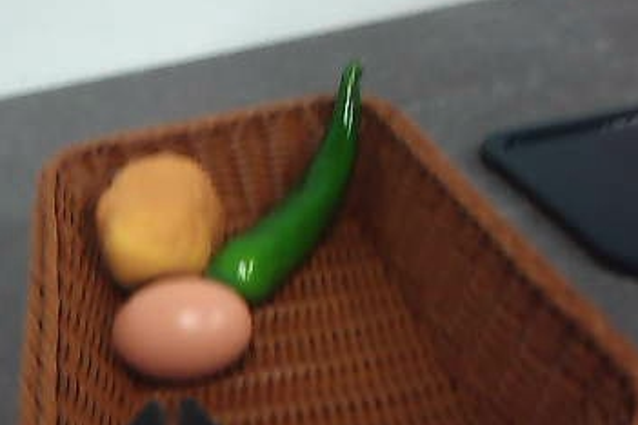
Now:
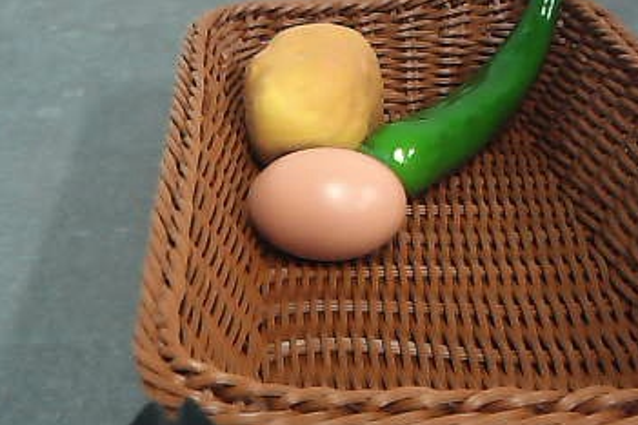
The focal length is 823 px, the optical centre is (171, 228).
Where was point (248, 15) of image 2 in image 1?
[92, 151]
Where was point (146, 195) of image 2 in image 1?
[22, 335]
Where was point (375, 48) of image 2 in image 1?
[209, 169]
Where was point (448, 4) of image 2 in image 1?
[266, 121]
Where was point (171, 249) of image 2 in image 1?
[39, 412]
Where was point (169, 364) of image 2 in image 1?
out of view
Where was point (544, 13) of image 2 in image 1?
[346, 122]
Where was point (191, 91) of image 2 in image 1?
[46, 242]
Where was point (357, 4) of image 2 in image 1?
[188, 129]
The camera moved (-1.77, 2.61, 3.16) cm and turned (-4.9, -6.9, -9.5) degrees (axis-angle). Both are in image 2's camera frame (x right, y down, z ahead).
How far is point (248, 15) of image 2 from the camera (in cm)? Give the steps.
Same point in image 1: (92, 151)
Lens distortion: small
Without the rotation = (92, 151) rotated by (4.9, 6.9, 9.5) degrees = (210, 76)
Shift in y = 76 - 15 = 61 px
Pixels from centre = 76 - 228 = -152 px
Depth = (focal length × move down - pixels from centre × move ahead) / shift = (823 × 2.61 - (-152) × 3.16) / 61 = (2148.03 - (-480.32)) / 61 = 2628.35 / 61 = 43.1 cm
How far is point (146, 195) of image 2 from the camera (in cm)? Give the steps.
Same point in image 1: (22, 335)
Lens distortion: small
Without the rotation = (22, 335) rotated by (4.9, 6.9, 9.5) degrees = (113, 246)
Shift in y = 246 - 195 = 51 px
Pixels from centre = 246 - 228 = 18 px
Depth = (focal length × move down - pixels from centre × move ahead) / shift = (823 × 2.61 - 18 × 3.16) / 51 = (2148.03 - 56.88) / 51 = 2091.15 / 51 = 41.0 cm
